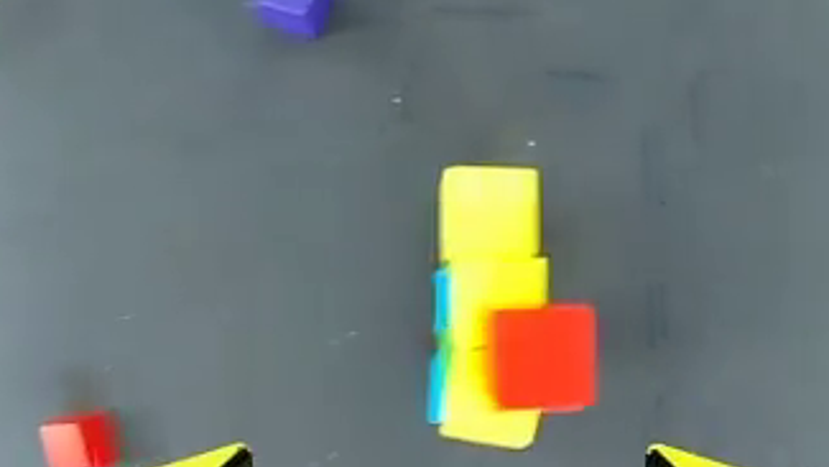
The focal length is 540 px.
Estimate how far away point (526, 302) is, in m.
0.18
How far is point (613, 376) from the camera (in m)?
0.27
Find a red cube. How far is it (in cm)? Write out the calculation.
Location: (544, 348)
Endpoints: (491, 357), (595, 357)
Apparent span = 595 − 491 = 104 px
Physical span ≈ 3.0 cm
Distance = focal length × physical span ÷ apparent span = 540 × 3.0 ÷ 104 = 15.6 cm
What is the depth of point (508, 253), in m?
0.18
